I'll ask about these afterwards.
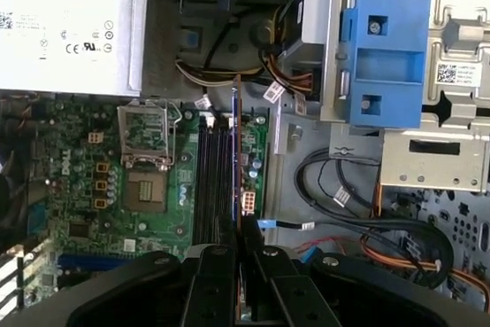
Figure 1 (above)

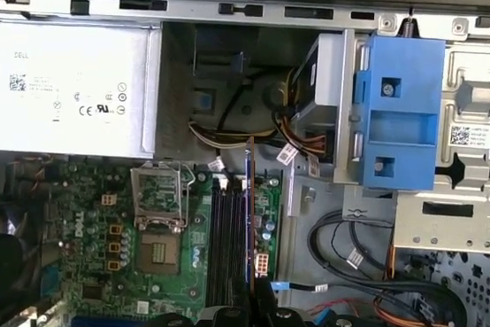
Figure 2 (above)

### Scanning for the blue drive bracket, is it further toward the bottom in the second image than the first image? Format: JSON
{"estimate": "yes"}

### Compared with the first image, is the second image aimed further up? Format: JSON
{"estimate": "yes"}

